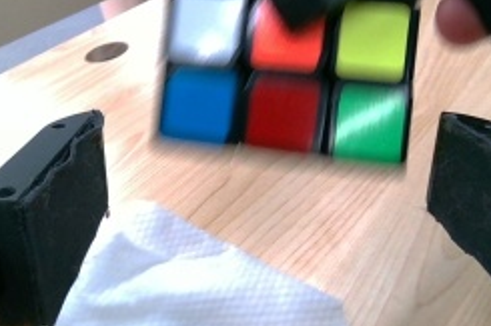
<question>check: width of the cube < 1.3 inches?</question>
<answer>yep</answer>
